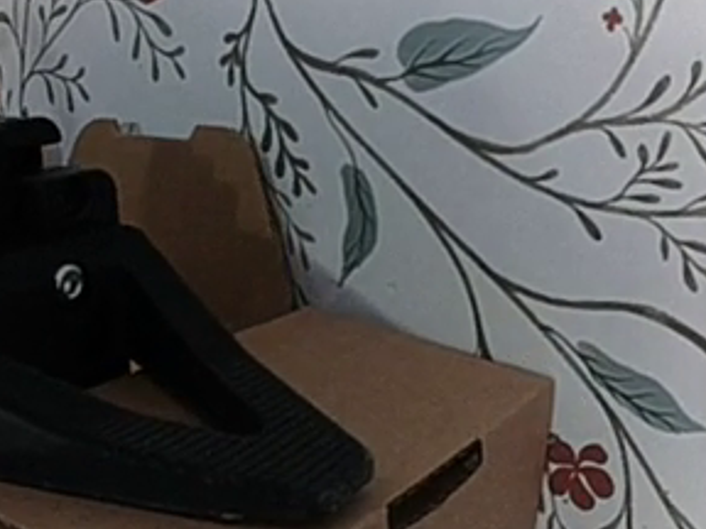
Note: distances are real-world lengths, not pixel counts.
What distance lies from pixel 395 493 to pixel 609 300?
65 mm

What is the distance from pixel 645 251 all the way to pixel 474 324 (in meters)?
0.040

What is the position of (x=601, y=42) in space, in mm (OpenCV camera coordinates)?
(46, -41, 146)

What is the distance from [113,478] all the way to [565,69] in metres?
0.108

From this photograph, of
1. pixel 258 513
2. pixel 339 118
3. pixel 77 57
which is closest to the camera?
pixel 258 513

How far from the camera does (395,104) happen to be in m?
0.175

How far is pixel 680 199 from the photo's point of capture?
0.142 meters

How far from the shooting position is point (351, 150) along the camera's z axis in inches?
7.22

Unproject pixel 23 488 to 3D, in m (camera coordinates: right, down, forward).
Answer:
(-0.045, 0.030, 0.104)

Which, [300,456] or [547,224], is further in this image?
[547,224]

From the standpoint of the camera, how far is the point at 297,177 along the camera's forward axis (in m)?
0.194

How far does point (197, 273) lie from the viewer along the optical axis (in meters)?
0.209

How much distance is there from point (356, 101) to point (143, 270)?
6.5cm

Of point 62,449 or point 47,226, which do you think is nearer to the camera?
point 62,449

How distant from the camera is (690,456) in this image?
0.145 metres

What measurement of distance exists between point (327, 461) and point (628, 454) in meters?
0.076

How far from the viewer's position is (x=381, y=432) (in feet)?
0.425

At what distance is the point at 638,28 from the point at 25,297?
116 millimetres

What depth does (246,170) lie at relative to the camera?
0.202m

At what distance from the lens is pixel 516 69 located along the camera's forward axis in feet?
0.517

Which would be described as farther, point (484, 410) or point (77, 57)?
point (77, 57)

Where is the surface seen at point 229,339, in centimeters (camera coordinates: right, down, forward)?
(-1.9, 1.1, 12.8)

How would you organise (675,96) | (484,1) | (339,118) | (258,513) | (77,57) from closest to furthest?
(258,513), (675,96), (484,1), (339,118), (77,57)
